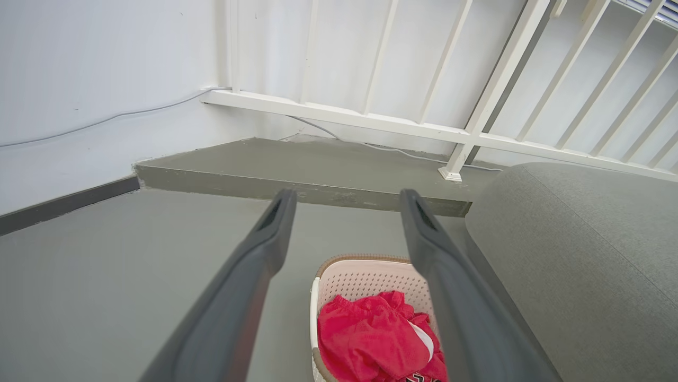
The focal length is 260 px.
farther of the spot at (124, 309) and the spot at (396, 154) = spot at (396, 154)
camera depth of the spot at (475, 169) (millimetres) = 1101
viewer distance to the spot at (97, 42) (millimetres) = 500
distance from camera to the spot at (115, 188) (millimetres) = 677
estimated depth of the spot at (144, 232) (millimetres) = 619
